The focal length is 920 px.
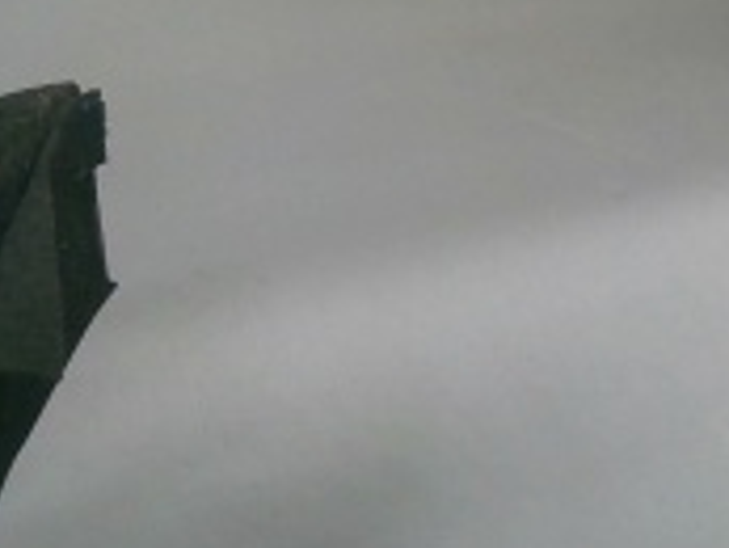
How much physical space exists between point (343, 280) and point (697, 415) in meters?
0.06

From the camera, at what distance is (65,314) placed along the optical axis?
94 mm

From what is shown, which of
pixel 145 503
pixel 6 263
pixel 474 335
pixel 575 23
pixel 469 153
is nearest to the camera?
pixel 6 263

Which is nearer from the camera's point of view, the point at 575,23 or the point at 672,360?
the point at 672,360

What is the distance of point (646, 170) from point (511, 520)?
88 millimetres

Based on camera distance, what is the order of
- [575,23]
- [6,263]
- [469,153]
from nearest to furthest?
1. [6,263]
2. [469,153]
3. [575,23]

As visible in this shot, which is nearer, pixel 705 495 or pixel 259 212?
pixel 705 495

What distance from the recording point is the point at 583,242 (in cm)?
17.5

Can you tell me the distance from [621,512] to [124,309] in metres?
0.08

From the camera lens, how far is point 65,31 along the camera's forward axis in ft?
0.62

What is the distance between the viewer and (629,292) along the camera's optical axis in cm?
16.8

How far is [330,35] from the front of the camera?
0.20 metres

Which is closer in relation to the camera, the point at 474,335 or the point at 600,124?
the point at 474,335

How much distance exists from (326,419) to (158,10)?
0.10 meters

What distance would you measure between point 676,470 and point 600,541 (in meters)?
0.02

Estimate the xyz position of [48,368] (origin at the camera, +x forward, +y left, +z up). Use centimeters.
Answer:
(9.1, 3.0, -0.9)

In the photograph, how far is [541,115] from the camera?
0.20 m

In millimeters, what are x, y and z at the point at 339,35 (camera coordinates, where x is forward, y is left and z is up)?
(203, 6, 54)

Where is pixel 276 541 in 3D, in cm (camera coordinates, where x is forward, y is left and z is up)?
(13.0, 1.2, -3.7)

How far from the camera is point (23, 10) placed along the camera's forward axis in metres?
0.19

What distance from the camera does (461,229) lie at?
0.565 feet

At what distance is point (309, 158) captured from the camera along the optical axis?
0.583ft

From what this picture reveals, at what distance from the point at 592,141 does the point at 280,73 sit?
6.8 cm
